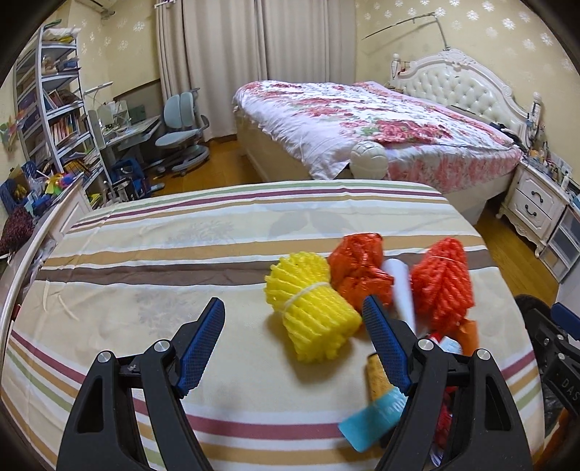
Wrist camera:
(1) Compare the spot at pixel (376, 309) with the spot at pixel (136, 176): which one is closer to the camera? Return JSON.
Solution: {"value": "spot at pixel (376, 309)"}
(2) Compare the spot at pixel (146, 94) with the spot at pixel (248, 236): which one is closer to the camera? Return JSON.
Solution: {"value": "spot at pixel (248, 236)"}
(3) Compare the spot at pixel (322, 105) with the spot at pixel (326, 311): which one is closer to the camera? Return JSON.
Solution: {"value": "spot at pixel (326, 311)"}
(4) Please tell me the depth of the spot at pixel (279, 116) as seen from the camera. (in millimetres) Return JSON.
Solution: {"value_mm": 784}
